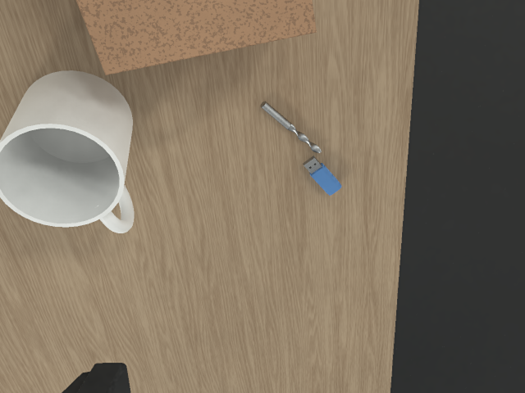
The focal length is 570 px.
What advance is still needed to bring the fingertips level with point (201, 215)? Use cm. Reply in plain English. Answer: Something like 38.7 centimeters.
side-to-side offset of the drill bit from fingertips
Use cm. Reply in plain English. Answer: From here, 4.5 centimeters left.
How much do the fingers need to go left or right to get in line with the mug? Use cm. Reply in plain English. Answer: For the mug: 22.3 centimeters left.
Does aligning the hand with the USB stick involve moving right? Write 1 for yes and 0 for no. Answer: 0
